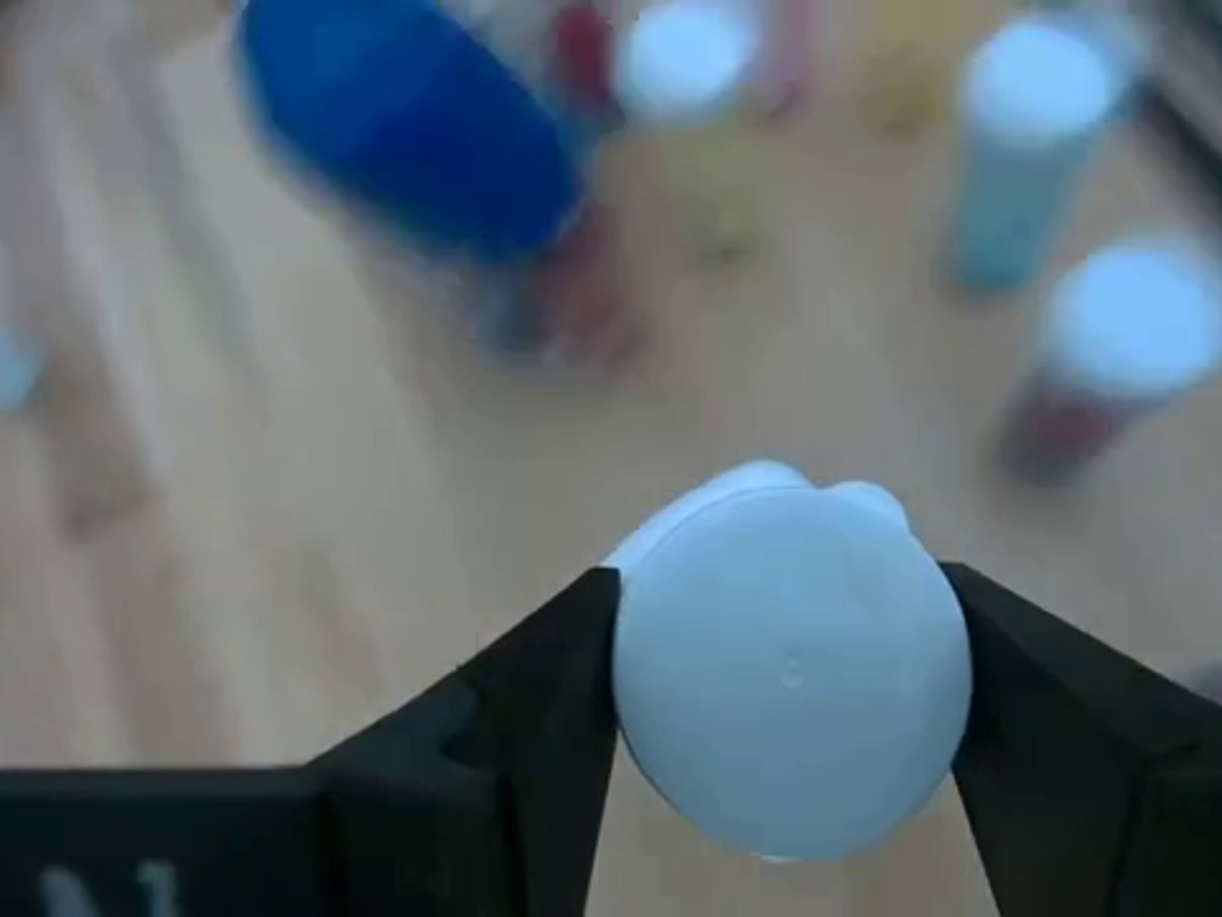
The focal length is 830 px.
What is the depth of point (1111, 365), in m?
0.130
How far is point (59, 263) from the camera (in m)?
0.316
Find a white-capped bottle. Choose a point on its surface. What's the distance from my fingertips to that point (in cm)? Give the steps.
Where the fingertips would meet: pixel (772, 607), depth: about 10.9 cm
White-capped bottle: pixel (787, 668), depth: about 8.5 cm
Forward = object depth - fingertip depth = 8.5 - 10.9 = -2.4 cm
Right of the fingertips: about -0.1 cm
Down from the fingertips: about 0.2 cm
Distance = sqrt(forward^2 + right^2 + down^2) = sqrt((-2.4)^2 + (-0.1)^2 + 0.2^2) = 2.4 cm
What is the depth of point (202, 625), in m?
0.262
